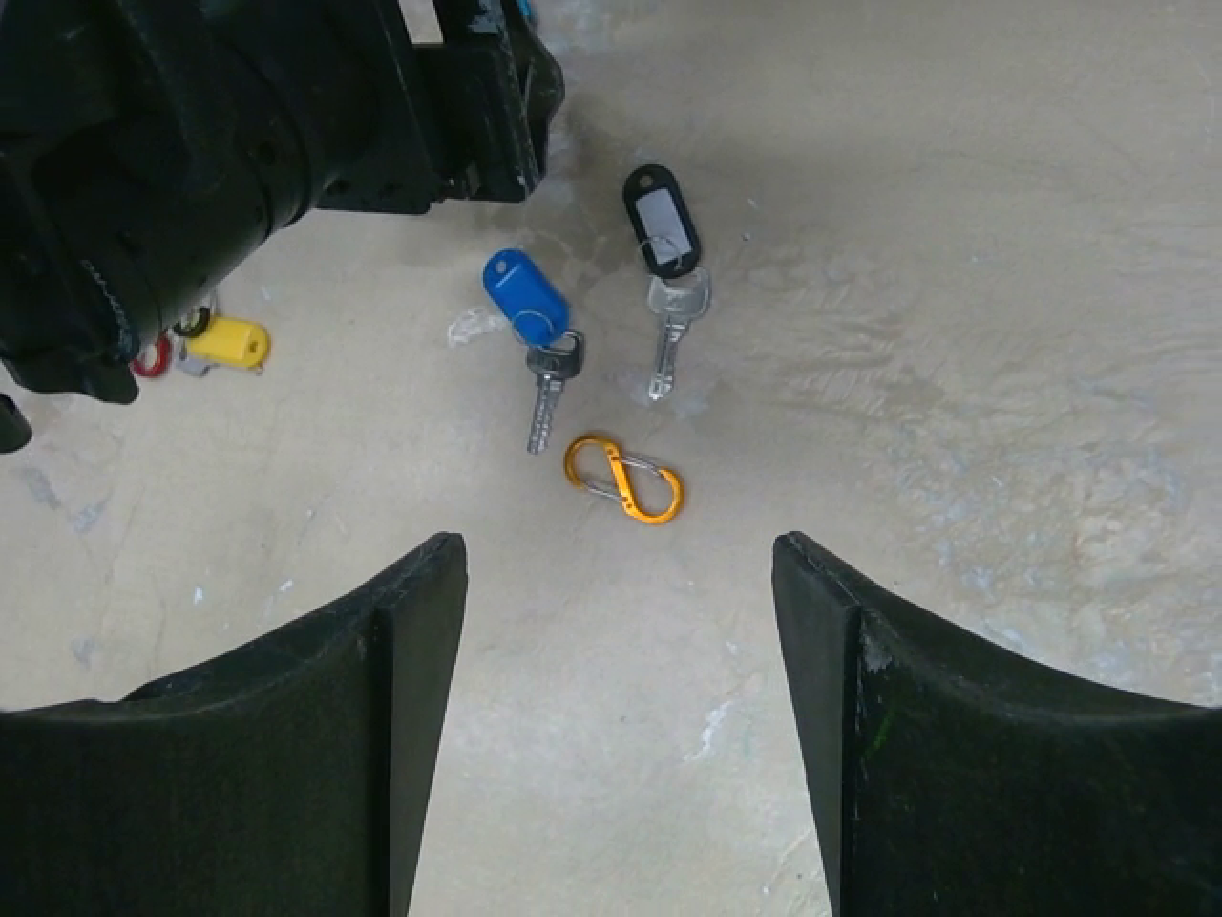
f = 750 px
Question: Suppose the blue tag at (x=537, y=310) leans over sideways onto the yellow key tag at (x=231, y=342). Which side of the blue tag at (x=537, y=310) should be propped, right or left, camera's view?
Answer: Left.

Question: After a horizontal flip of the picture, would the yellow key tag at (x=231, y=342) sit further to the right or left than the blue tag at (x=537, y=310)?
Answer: Right.

